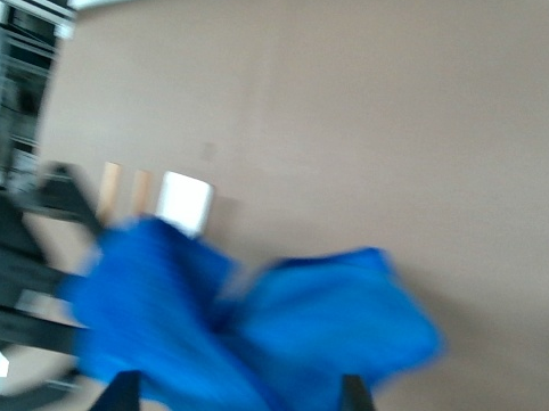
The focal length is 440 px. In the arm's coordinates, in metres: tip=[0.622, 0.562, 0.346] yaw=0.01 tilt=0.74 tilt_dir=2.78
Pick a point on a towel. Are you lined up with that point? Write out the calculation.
Towel: pixel (246, 343)
Where the gripper would land if it went straight down: (258, 386)
Offset right in the image ≈ -0.022 m
Offset up in the image ≈ 0.013 m
Image right, in the arm's axes = (cos(yaw), sin(yaw)) = (cos(0.01), sin(0.01)) = (1.000, 0.010)
Image up, in the arm's axes = (-sin(yaw), cos(yaw)) = (-0.010, 1.000)
Move = offset right × image right + offset up × image up = -0.022 × (1.000, 0.010) + 0.013 × (-0.010, 1.000) = (-0.022, 0.013) m
New position = tip + move = (0.622, 0.562) + (-0.022, 0.013) = (0.600, 0.575) m
Distance to move = √((-0.022)² + 0.013²) = 0.026 m
Lined up (within 0.02 m)? 0.026 ≥ 0.02, so no
